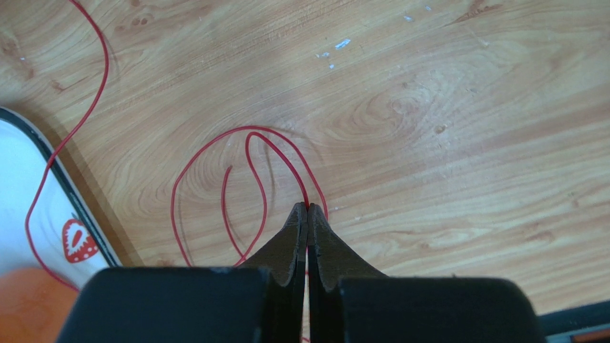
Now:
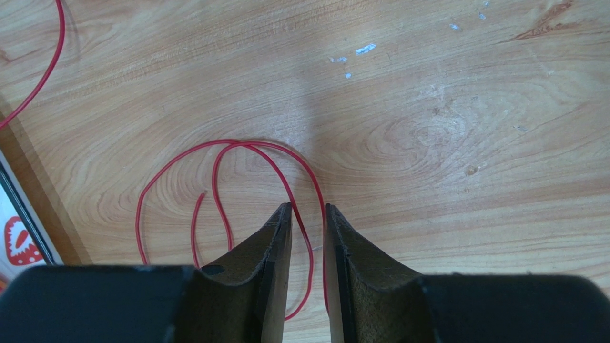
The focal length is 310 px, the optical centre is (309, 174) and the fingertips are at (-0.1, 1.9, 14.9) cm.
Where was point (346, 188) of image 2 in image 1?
[342, 157]
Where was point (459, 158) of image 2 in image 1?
[428, 121]
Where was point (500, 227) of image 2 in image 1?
[471, 174]
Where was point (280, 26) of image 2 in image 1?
[275, 35]
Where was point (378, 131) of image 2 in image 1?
[361, 107]
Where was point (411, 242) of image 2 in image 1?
[401, 196]
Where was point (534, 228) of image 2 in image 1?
[498, 171]
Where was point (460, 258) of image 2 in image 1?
[443, 205]
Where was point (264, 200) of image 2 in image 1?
[276, 177]
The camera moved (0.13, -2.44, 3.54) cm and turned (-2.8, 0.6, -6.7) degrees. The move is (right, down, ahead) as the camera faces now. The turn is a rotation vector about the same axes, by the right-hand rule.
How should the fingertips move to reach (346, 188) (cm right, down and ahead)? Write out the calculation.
Match in image 1: (342, 157)
Lens distortion: small
With the camera's turn undone = (342, 157) rotated by (2.8, -0.6, 6.7) degrees = (341, 146)
Shift in y = 146 − 188 = -42 px
Pixels from centre = 146 − 174 = -28 px
Depth = (focal length × move down − pixels from centre × move ahead) ÷ shift = (310 × (-2.44) − (-28) × 3.54) ÷ (-42) = (-756.4 − (-99.12)) ÷ (-42) = -657.28 ÷ (-42) = 15.6 cm
Right of the camera = (x − centre x) × depth ÷ focal length = (346 − 309) × 15.6 ÷ 310 = 1.9 cm
Down from the camera = (y − centre y) × depth ÷ focal length = (188 − 174) × 15.6 ÷ 310 = 0.7 cm
Offset = (right, down, depth) − fingertips = (1.9, 0.7, 15.6) − (-0.1, 1.9, 14.9) = (2.0, -1.2, 0.7) cm
Between the fingers? maybe
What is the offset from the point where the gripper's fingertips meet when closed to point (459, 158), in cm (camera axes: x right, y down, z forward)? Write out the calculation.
Match in image 1: (428, 121)
Lens distortion: small
With the camera's turn undone = (428, 121) rotated by (2.8, -0.6, 6.7) degrees = (432, 120)
Shift in y = 120 − 158 = -38 px
Pixels from centre = 120 − 174 = -54 px
Depth = (focal length × move down − pixels from centre × move ahead) ÷ shift = (310 × (-2.44) − (-54) × 3.54) ÷ (-38) = (-756.4 − (-191.16)) ÷ (-38) = -565.24 ÷ (-38) = 14.9 cm
Right of the camera = (x − centre x) × depth ÷ focal length = (459 − 309) × 14.9 ÷ 310 = 7.2 cm
Down from the camera = (y − centre y) × depth ÷ focal length = (158 − 174) × 14.9 ÷ 310 = -0.8 cm
Offset = (right, down, depth) − fingertips = (7.2, -0.8, 14.9) − (-0.1, 1.9, 14.9) = (7.3, -2.7, 0.0) cm
Between the fingers? no
